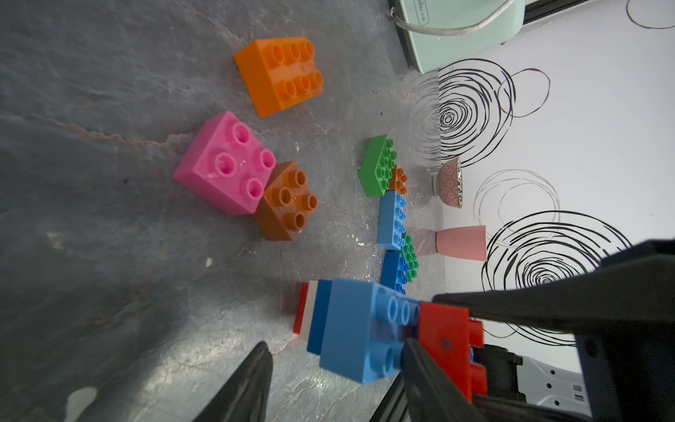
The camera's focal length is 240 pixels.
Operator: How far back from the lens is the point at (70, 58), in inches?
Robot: 3.0 inches
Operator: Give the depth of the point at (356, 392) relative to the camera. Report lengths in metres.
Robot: 0.224 metres
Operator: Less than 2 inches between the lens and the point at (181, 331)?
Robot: No
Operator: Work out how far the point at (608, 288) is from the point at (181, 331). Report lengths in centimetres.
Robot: 16.3 centimetres
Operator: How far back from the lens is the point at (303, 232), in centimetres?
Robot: 16.9 centimetres
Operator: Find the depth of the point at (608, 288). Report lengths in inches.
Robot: 3.2 inches
